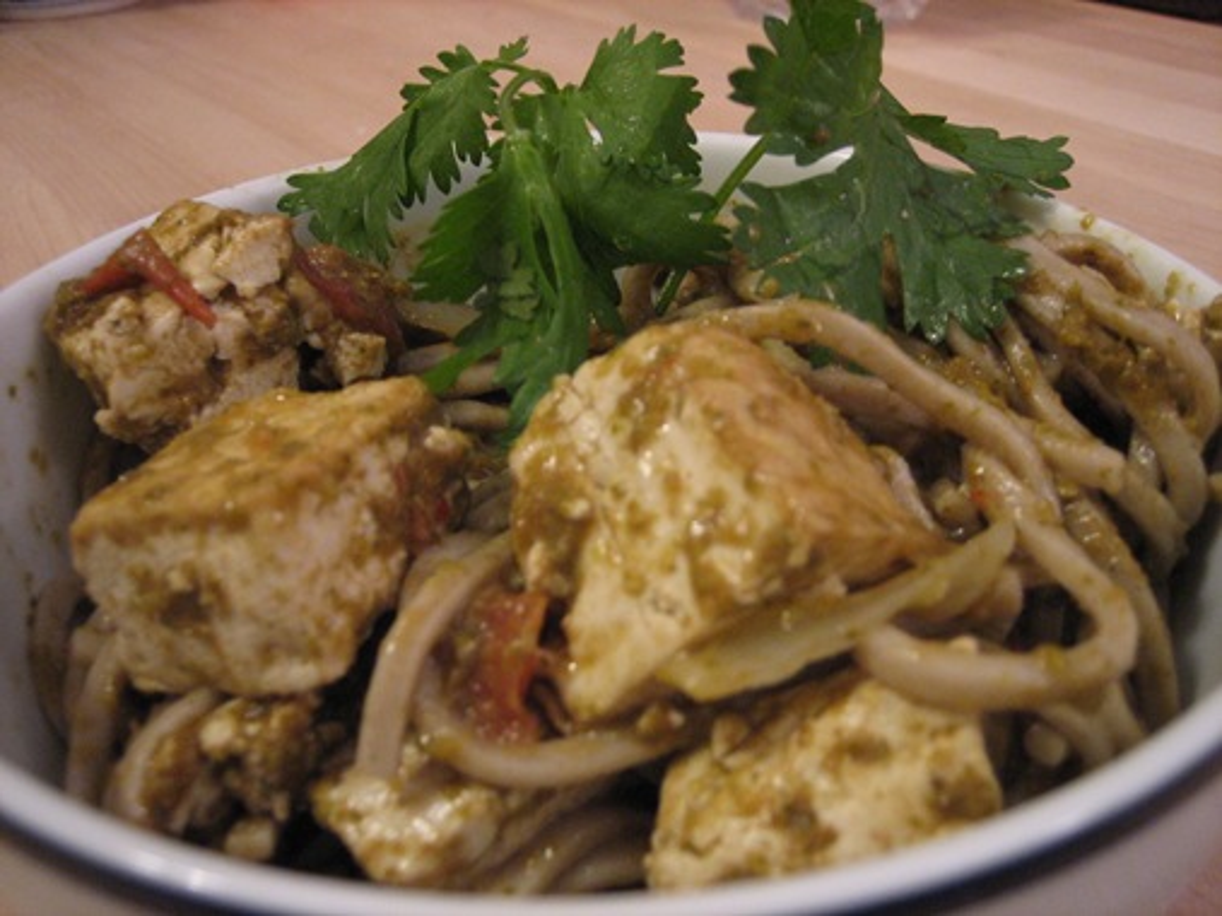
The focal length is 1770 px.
Does the pale yellow tofu located at (690, 505) have a width larger than 7 centimeters?
No
How wide does the browned tofu cube located at (266, 538) measure, in centimeters? Roughly is fine. Use a full sentence.
Measured across, the browned tofu cube located at (266, 538) comes to 4 centimeters.
How wide is the cilantro sprig located at (531, 196), so I know how far to open the claw, in centimeters? Roughly is fine. Use a full sentence.
The span of the cilantro sprig located at (531, 196) from edge to edge is 5 centimeters.
From the camera's point of view, which is nearer: the cilantro stem located at (714, 213) or the browned tofu cube located at (266, 538)? Use a full sentence.
Depth-wise, of the cilantro stem located at (714, 213) and the browned tofu cube located at (266, 538), the nearer is the browned tofu cube.
distance camera the tomato piece located at (504, 664)
(in centimeters) Roughly is fine. Use a full sentence.
From the lens, the tomato piece located at (504, 664) is about 18 centimeters away.
